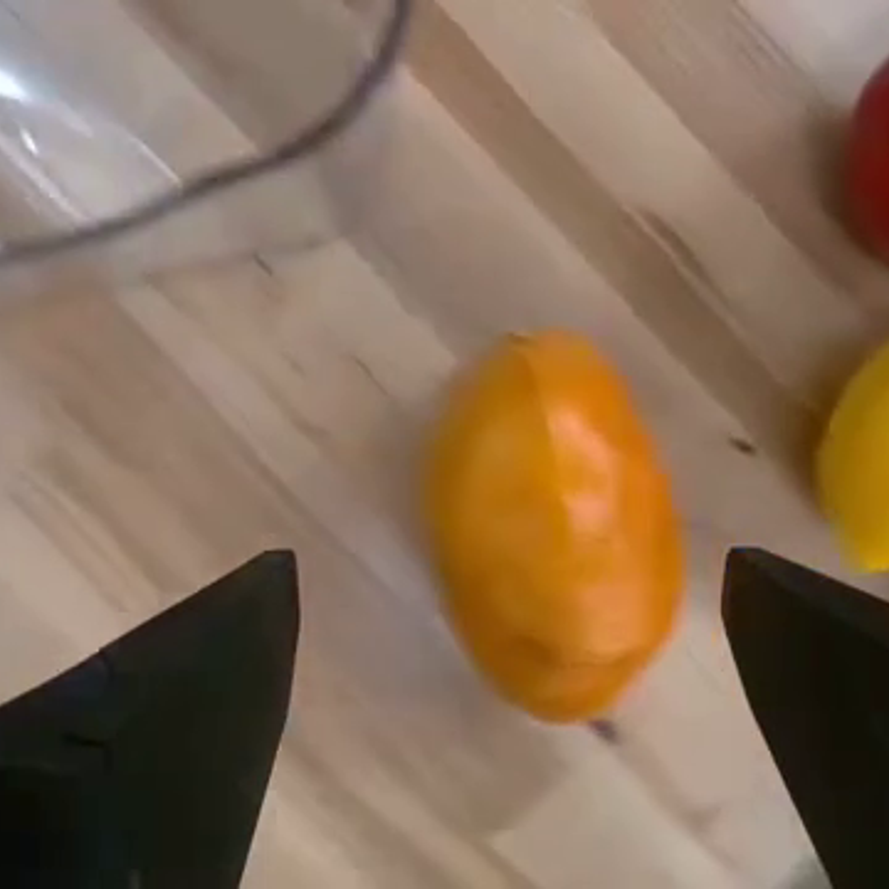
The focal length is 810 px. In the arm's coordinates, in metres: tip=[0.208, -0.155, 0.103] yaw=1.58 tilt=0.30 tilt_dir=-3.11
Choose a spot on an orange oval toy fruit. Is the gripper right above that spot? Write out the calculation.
Orange oval toy fruit: pixel (556, 522)
Where the gripper would land: (500, 519)
Offset right in the picture ≈ 0.011 m
Offset up in the picture ≈ 0.001 m
Picture right, in the arm's axes = (cos(yaw), sin(yaw)) = (cos(1.58), sin(1.58)) = (-0.009, 1.000)
Picture up, in the arm's axes = (-sin(yaw), cos(yaw)) = (-1.000, -0.009)
Move = offset right * picture right + offset up * picture up = 0.011 * (-0.009, 1.000) + 0.001 * (-1.000, -0.009) = (-0.001, 0.011) m
Goal = tip + move = (0.208, -0.155) + (-0.001, 0.011) = (0.207, -0.144) m
Length of the move = sqrt((-0.001)^2 + 0.011^2) = 0.011 m
Lined up (within 0.02 m)? 0.011 < 0.02, so yes
